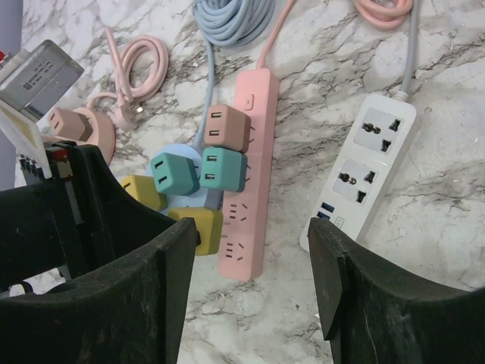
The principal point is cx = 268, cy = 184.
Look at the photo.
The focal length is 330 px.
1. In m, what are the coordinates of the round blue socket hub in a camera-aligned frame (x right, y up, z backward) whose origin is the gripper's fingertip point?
(-0.064, 0.003, -0.226)
